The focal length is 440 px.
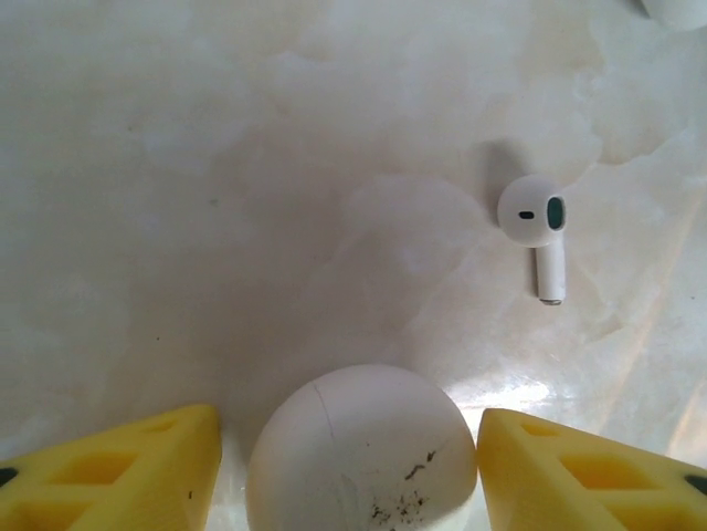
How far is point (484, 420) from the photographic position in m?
0.09

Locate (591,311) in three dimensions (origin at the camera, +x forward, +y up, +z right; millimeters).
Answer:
(113, -11, 64)

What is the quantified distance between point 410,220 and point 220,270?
0.139 feet

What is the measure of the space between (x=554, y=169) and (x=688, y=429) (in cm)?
9.3

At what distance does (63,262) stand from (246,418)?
0.05 metres

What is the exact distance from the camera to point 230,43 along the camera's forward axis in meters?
0.08

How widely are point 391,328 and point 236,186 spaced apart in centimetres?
4.6

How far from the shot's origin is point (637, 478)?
0.06 m

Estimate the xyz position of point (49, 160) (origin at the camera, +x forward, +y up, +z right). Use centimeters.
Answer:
(7.8, 2.0, -5.4)

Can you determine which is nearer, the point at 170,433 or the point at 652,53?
the point at 170,433

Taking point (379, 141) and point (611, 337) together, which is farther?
point (611, 337)

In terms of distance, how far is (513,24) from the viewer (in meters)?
0.10

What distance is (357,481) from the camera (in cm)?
7.6

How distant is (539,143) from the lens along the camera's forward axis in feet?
0.33

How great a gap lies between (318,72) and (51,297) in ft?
0.22

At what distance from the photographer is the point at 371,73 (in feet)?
0.29

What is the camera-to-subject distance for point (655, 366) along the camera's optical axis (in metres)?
0.12

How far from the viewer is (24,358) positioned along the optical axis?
83 mm

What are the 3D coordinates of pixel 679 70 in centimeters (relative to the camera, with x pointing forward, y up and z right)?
(10.7, 5.0, 8.3)

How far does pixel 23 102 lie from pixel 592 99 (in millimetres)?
120

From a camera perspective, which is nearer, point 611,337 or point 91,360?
point 91,360
